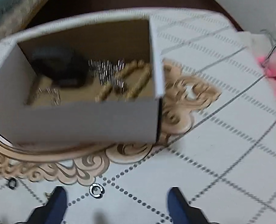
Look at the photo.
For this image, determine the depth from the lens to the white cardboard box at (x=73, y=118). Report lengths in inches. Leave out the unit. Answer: 5.6
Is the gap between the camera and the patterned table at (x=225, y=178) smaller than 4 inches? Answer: Nope.
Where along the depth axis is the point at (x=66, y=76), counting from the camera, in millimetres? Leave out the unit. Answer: 219
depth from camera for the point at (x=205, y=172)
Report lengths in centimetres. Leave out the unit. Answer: 16.3
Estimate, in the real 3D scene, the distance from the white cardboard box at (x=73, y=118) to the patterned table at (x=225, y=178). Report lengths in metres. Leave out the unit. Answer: 0.149
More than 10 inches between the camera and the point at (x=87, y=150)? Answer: Nope.
